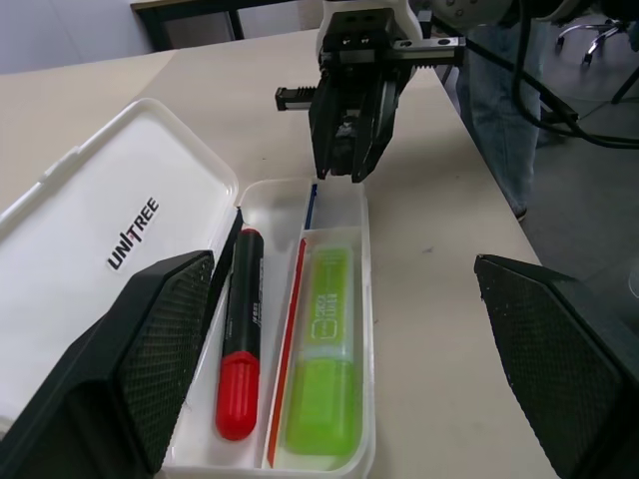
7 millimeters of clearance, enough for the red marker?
no
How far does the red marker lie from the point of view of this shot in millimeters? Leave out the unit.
185
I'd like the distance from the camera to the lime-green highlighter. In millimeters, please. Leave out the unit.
182
